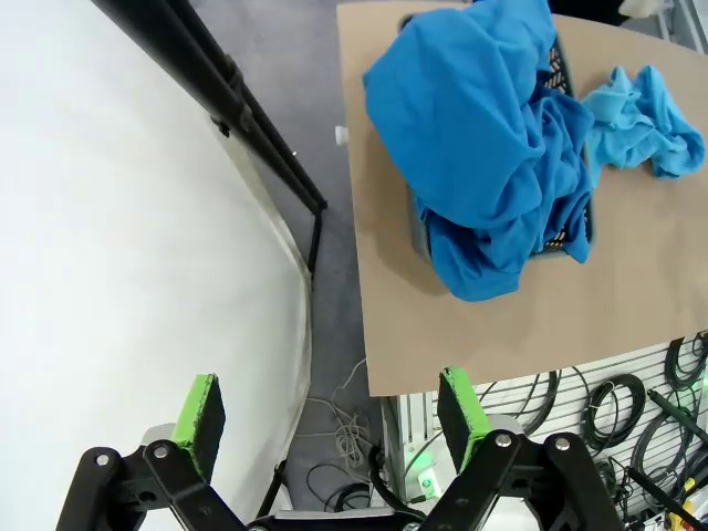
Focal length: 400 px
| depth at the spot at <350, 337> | 57.3 in. |
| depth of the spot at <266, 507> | 45.1 in. |
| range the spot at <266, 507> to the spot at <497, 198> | 49.9 in. |
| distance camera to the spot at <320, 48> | 54.3 in. |
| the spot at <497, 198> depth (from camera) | 11.3 in. |
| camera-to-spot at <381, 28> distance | 20.8 in. |
